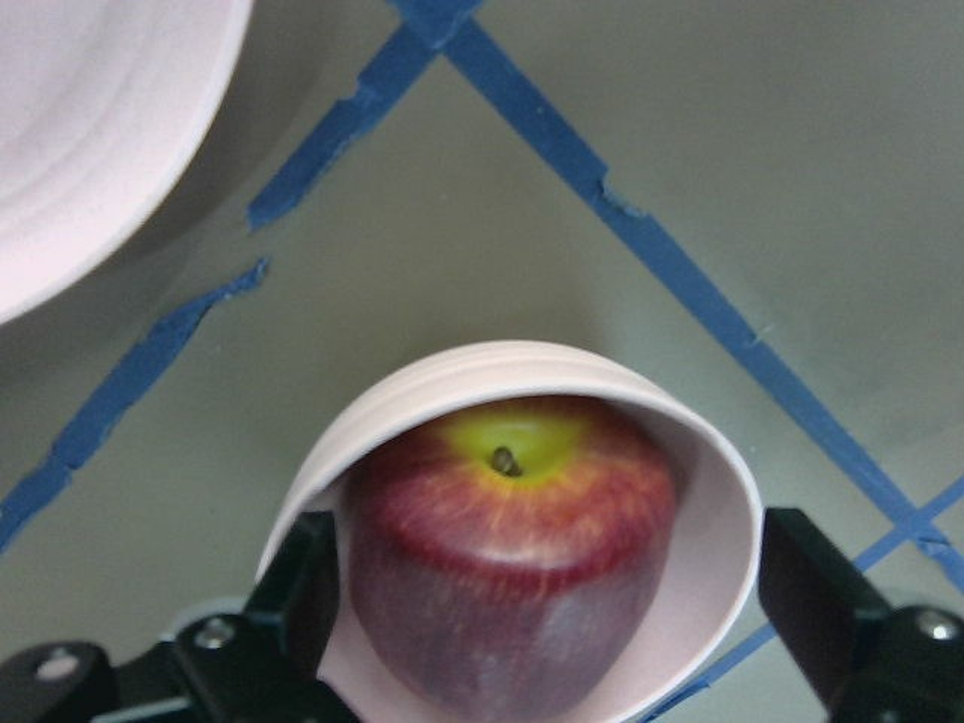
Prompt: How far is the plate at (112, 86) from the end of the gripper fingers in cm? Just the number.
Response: 13

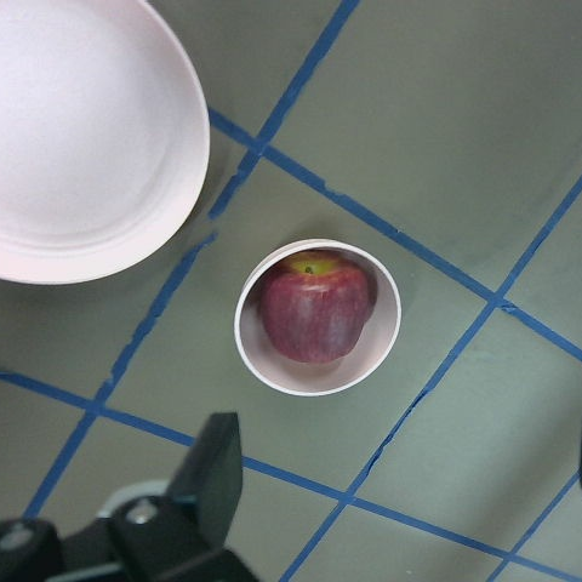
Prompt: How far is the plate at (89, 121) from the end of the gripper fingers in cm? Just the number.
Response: 30

